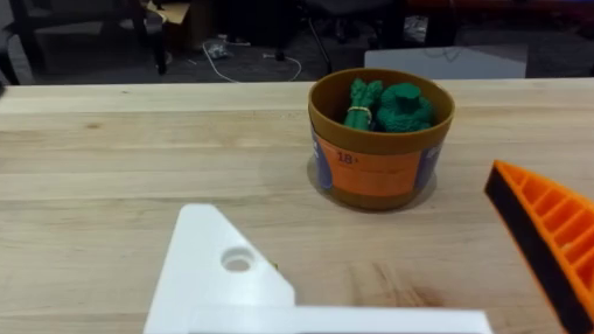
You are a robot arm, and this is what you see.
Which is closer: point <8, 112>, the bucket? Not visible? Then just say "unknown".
the bucket

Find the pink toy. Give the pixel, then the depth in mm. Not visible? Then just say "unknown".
unknown

